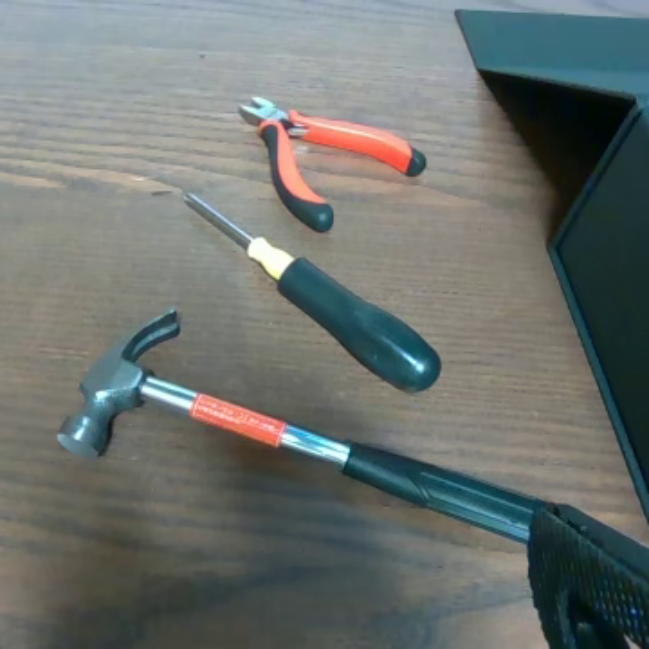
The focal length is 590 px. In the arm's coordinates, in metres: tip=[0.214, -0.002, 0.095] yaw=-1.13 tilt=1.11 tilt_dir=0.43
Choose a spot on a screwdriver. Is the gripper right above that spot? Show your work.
Screwdriver: at (374, 334)
Where the gripper would land: (236, 643)
Offset right in the image: about 0.051 m
Offset up in the image: about 0.108 m
Image right, in the arm's axes = (cos(yaw), sin(yaw)) = (cos(-1.13), sin(-1.13)) = (0.427, -0.904)
Image up, in the arm's axes = (-sin(yaw), cos(yaw)) = (0.904, 0.427)
Move = offset right * image right + offset up * image up = 0.051 * (0.427, -0.904) + 0.108 * (0.904, 0.427) = (0.119, 0.000) m
Target = tip + move = (0.214, -0.002) + (0.119, 0.000) = (0.333, -0.002) m
Length of the move = sqrt(0.119^2 + 0.000^2) = 0.119 m
Lined up (within 0.02 m)? 0.119 >= 0.02, so no
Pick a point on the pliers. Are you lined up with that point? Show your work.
Pliers: at (285, 125)
Where the gripper would land: (236, 643)
Offset right in the image: about 0.021 m
Offset up in the image: about 0.253 m
Image right, in the arm's axes = (cos(yaw), sin(yaw)) = (cos(-1.13), sin(-1.13)) = (0.427, -0.904)
Image up, in the arm's axes = (-sin(yaw), cos(yaw)) = (0.904, 0.427)
Move = offset right * image right + offset up * image up = 0.021 * (0.427, -0.904) + 0.253 * (0.904, 0.427) = (0.238, 0.089) m
Target = tip + move = (0.214, -0.002) + (0.238, 0.089) = (0.452, 0.087) m
Length of the move = sqrt(0.238^2 + 0.089^2) = 0.254 m
Lined up (within 0.02 m)? 0.254 >= 0.02, so no
